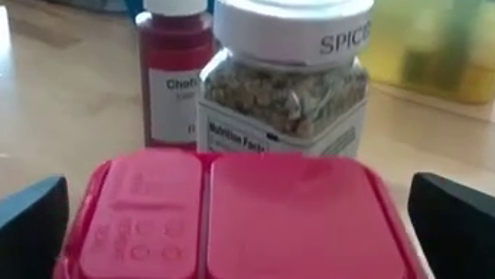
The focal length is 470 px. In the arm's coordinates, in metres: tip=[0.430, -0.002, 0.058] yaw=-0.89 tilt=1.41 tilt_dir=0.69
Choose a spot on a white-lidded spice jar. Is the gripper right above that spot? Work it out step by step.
White-lidded spice jar: pixel (285, 58)
Spot straight below the gripper: (252, 203)
Gap right in the picture ≈ 0.011 m
Gap up in the picture ≈ 0.027 m
Picture right, in the arm's axes = (cos(yaw), sin(yaw)) = (cos(-0.89), sin(-0.89)) = (0.629, -0.777)
Picture up, in the arm's axes = (-sin(yaw), cos(yaw)) = (0.777, 0.629)
Move = gap right × picture right + gap up × picture up = 0.011 × (0.629, -0.777) + 0.027 × (0.777, 0.629) = (0.028, 0.008) m
New position = tip + move = (0.430, -0.002) + (0.028, 0.008) = (0.458, 0.006) m
Distance to move = √(0.028² + 0.008²) = 0.029 m
Lined up (within 0.02 m)? 0.029 ≥ 0.02, so no
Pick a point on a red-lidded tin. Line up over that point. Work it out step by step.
Red-lidded tin: pixel (241, 260)
Spot straight below the gripper: (252, 203)
Gap right in the picture ≈ -0.004 m
Gap up in the picture ≈ -0.026 m
Picture right, in the arm's axes = (cos(yaw), sin(yaw)) = (cos(-0.89), sin(-0.89)) = (0.629, -0.777)
Picture up, in the arm's axes = (-sin(yaw), cos(yaw)) = (0.777, 0.629)
Move = gap right × picture right + gap up × picture up = -0.004 × (0.629, -0.777) + (-0.026) × (0.777, 0.629) = (-0.023, -0.013) m
New position = tip + move = (0.430, -0.002) + (-0.023, -0.013) = (0.407, -0.015) m
Distance to move = √((-0.023)² + (-0.013)²) = 0.026 m
Lined up before moving (within 0.02 m)? 0.026 ≥ 0.02, so no
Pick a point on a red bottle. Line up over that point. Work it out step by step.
Red bottle: pixel (173, 42)
Spot straight below the gripper: (252, 203)
Gap right in the picture ≈ -0.025 m
Gap up in the picture ≈ 0.108 m
Picture right, in the arm's axes = (cos(yaw), sin(yaw)) = (cos(-0.89), sin(-0.89)) = (0.629, -0.777)
Picture up, in the arm's axes = (-sin(yaw), cos(yaw)) = (0.777, 0.629)
Move = gap right × picture right + gap up × picture up = -0.025 × (0.629, -0.777) + 0.108 × (0.777, 0.629) = (0.068, 0.087) m
New position = tip + move = (0.430, -0.002) + (0.068, 0.087) = (0.498, 0.085) m
Distance to move = √(0.068² + 0.087²) = 0.110 m
Lined up before moving (within 0.02 m)? 0.110 ≥ 0.02, so no
